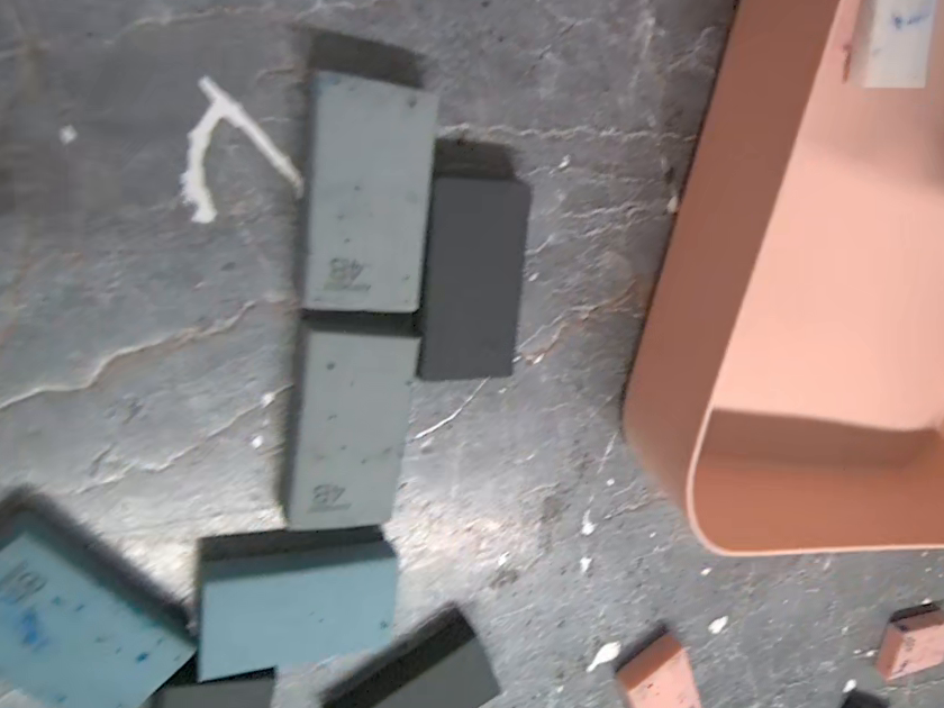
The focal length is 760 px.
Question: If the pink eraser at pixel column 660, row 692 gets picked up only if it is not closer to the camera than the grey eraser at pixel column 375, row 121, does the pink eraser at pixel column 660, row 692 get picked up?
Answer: Yes.

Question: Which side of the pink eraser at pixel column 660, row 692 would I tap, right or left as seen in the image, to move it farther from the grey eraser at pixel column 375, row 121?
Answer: Left.

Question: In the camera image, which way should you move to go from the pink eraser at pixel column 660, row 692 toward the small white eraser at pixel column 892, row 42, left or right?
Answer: Right.

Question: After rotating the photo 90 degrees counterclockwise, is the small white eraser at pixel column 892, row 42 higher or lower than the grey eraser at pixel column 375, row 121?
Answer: Higher.

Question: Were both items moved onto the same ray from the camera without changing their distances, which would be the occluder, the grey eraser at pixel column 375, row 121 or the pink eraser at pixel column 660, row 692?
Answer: The grey eraser.

